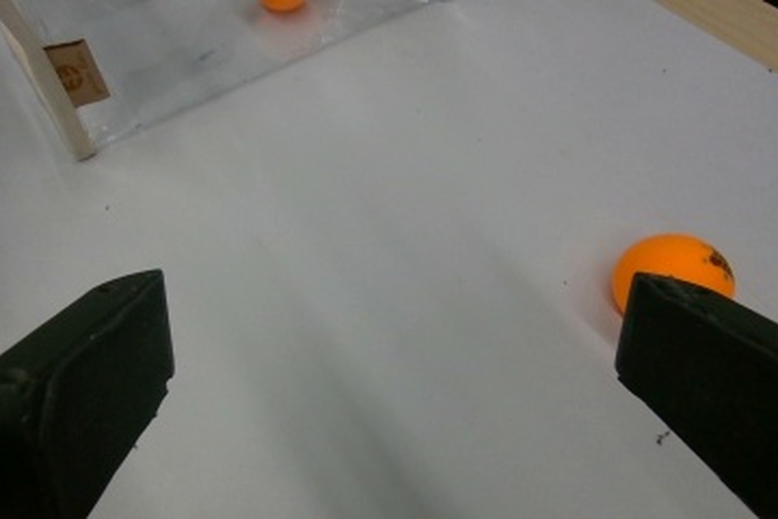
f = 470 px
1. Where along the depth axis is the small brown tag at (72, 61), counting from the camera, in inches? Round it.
8
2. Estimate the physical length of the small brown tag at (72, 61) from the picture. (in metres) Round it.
0.03
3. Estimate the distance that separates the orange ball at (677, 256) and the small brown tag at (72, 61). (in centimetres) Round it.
26
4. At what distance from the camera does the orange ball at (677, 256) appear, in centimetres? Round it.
17
